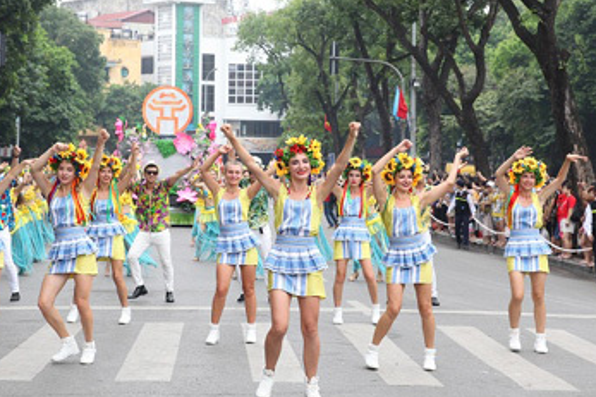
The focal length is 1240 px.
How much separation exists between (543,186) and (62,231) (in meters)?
5.33

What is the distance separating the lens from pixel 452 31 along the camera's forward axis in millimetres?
40752

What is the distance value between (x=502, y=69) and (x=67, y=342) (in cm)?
5481

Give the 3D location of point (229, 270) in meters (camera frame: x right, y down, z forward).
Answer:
(-0.68, 0.71, 12.29)

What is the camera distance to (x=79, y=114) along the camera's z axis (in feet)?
253

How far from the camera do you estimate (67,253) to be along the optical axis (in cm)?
1073

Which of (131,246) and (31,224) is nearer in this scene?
(131,246)

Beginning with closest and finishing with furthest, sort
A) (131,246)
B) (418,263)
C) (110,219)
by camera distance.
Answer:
(418,263)
(110,219)
(131,246)

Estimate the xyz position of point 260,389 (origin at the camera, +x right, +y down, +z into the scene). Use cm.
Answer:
(-27, 136, 888)

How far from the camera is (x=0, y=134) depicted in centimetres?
5714

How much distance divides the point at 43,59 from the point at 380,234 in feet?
161

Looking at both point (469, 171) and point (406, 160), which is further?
point (469, 171)

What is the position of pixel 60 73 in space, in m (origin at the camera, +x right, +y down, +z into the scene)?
(-13.07, -6.91, 67.99)

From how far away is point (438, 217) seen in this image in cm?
3836

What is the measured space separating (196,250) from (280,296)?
15.5 metres

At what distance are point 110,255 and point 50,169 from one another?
5.71ft

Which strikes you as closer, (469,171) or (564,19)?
(469,171)

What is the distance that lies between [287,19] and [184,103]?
33.8 metres

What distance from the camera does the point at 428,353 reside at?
1067 centimetres

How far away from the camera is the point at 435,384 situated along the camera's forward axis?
9.88 m

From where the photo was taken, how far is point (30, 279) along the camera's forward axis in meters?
19.5

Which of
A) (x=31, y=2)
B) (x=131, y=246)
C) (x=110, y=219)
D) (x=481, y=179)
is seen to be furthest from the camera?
(x=31, y=2)

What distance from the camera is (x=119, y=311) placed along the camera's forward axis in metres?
14.7
